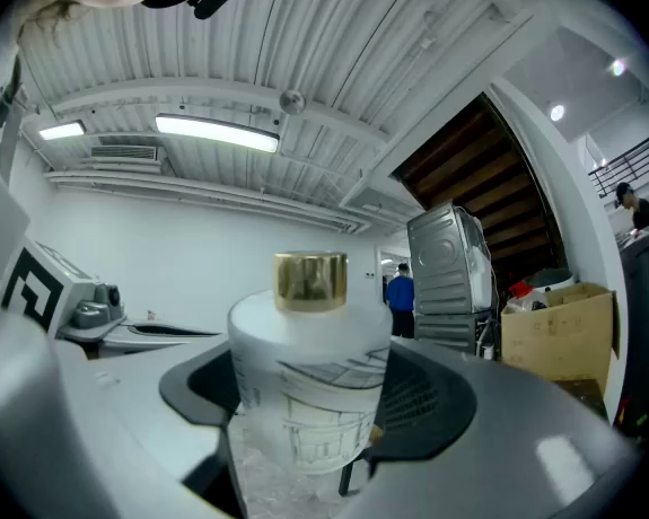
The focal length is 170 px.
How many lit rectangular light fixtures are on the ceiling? Two
Relative to the camera, is the spot at pixel (426, 182) farther off than the bottle at (308, 388)? (Y/N) Y
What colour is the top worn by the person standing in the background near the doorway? The person's top is blue.
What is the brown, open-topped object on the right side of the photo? A cardboard box
How far is the spot at pixel (382, 131) from me, looking through this camera, in feet? Roughly is fine. 5 ft
